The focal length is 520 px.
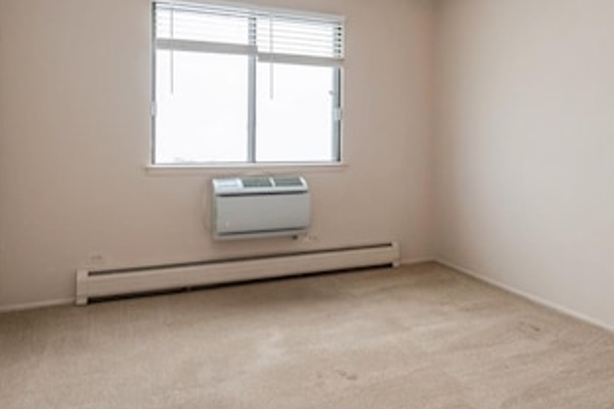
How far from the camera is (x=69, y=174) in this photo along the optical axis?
3.94m

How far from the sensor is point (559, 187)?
12.1ft

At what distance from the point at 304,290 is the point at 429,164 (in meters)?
1.80

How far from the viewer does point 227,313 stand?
3814mm

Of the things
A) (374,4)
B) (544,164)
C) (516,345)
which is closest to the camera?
(516,345)

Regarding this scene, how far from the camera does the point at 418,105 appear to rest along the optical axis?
16.2ft

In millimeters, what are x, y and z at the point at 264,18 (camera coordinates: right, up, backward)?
(-347, 1600, -4306)

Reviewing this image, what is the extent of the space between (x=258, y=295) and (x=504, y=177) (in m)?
2.19

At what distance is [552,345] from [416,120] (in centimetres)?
248

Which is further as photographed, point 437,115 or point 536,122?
point 437,115

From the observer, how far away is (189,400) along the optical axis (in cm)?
267

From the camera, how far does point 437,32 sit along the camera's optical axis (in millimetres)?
4843

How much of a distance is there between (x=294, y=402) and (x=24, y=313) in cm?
221

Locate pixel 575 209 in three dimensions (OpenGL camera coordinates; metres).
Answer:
(1.92, -0.02, -3.57)

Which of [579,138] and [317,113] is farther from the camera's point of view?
[317,113]

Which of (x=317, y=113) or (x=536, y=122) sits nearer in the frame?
(x=536, y=122)

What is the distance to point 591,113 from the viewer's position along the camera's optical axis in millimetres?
3358

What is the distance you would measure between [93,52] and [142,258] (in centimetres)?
158

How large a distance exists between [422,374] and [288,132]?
2424 mm

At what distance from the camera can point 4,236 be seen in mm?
3850

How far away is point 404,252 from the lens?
507 centimetres

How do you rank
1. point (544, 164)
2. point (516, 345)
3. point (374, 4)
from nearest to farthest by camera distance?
point (516, 345), point (544, 164), point (374, 4)

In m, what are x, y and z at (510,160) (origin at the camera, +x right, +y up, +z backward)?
(1.68, 0.38, -4.12)
